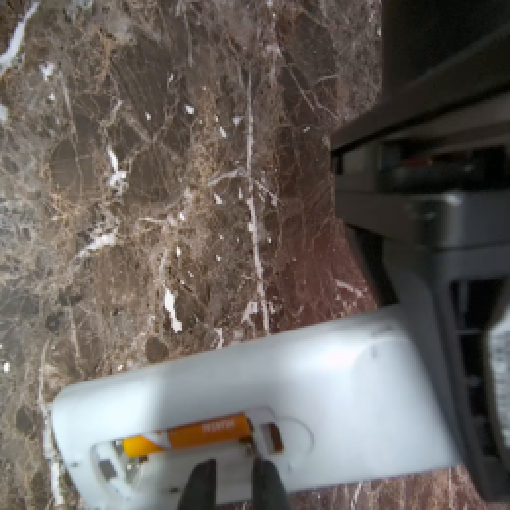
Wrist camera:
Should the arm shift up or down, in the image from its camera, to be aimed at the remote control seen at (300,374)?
up
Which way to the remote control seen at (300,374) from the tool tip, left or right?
right
